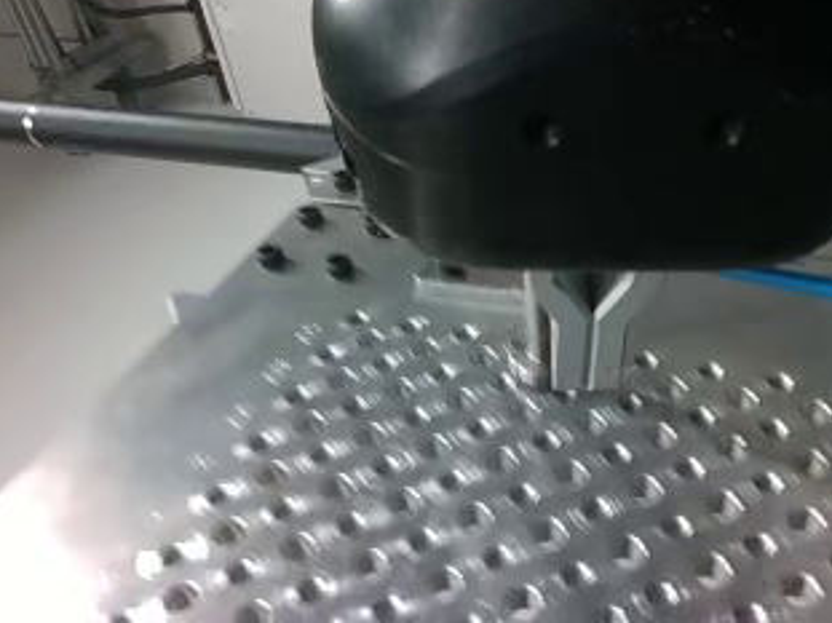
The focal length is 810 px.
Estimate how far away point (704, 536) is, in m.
0.204
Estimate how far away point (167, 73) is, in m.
2.005
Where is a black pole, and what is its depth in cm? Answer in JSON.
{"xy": [263, 145], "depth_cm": 46.9}
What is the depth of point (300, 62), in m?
1.698
